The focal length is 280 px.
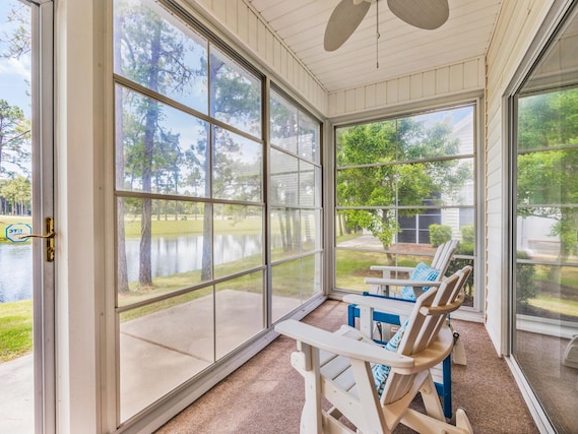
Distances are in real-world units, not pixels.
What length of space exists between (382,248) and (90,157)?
3.32 metres

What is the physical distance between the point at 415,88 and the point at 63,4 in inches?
134

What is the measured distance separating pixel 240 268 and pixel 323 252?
1.87 m

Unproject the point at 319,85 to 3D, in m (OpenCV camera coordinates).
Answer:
(0.40, -1.74, 3.67)

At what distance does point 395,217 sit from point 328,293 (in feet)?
4.67

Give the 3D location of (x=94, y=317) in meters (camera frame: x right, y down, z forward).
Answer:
(-0.93, 0.48, 1.30)

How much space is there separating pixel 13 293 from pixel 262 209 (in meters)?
1.79

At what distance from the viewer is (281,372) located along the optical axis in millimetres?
2132

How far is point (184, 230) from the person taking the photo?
1.78 meters

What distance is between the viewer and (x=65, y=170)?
49.1 inches

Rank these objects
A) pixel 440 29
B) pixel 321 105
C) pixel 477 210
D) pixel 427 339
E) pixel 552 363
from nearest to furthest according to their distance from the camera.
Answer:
pixel 427 339
pixel 552 363
pixel 440 29
pixel 477 210
pixel 321 105

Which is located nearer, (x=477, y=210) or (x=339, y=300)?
(x=477, y=210)

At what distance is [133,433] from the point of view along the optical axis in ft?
4.77

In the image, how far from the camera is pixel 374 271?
12.9ft

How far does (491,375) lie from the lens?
210cm

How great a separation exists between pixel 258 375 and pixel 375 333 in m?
1.02

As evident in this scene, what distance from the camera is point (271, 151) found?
2.81m

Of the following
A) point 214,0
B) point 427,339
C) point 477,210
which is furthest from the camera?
point 477,210

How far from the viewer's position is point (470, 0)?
2.26 meters

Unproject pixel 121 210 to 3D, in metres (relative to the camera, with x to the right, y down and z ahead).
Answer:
(-0.89, -0.03, 1.43)

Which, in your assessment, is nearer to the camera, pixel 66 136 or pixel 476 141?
pixel 66 136

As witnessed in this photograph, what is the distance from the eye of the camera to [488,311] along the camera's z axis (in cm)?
291
